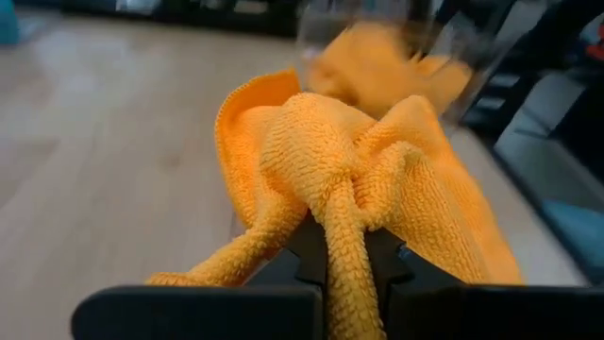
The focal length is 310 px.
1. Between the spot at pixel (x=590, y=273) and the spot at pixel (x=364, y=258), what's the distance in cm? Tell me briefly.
Somewhere around 21.7 cm.
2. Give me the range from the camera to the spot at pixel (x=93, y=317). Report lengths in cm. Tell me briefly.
I'd estimate 3.6 cm.
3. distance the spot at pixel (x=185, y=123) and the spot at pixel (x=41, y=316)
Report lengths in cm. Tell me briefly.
They're about 17.3 cm apart.
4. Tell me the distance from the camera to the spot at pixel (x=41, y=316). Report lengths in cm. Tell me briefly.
About 14.3 cm.
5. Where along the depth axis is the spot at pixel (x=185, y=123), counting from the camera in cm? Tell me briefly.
Looks like 27.4 cm.
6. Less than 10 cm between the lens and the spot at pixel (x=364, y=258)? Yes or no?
Yes
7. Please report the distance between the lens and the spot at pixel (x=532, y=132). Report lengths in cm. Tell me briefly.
Approximately 189.5 cm.
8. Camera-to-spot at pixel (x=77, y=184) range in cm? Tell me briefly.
The depth is 20.6 cm.
